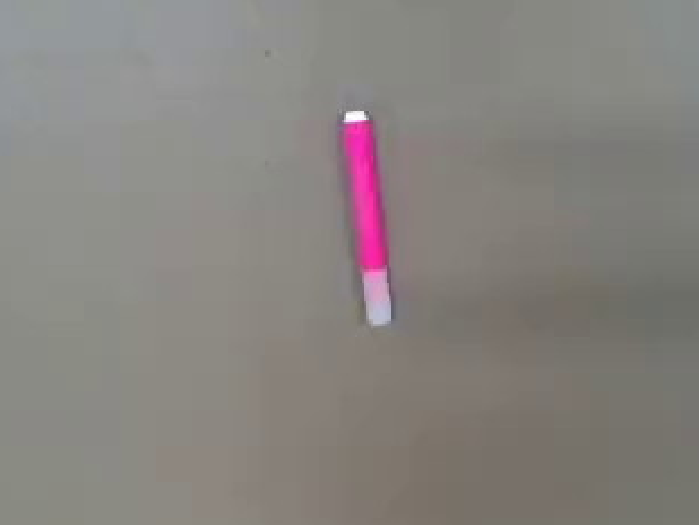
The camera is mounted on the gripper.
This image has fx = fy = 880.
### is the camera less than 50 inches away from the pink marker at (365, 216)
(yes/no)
Yes.

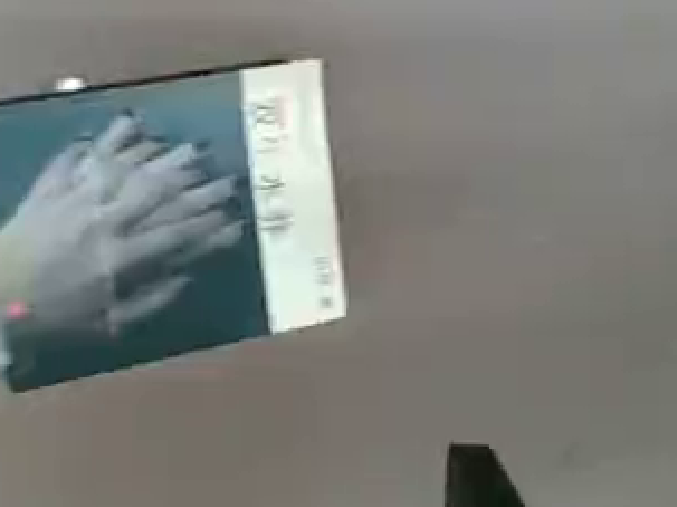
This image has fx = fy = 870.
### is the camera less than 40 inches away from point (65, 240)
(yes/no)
Yes.

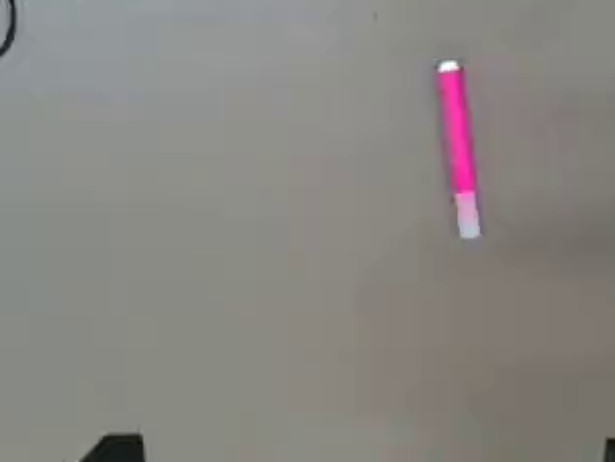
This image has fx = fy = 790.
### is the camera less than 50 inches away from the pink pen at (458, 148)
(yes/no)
Yes.

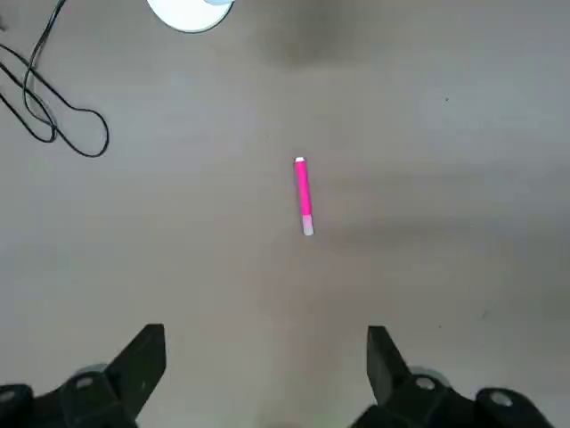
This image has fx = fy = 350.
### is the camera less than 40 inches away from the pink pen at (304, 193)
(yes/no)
Yes.

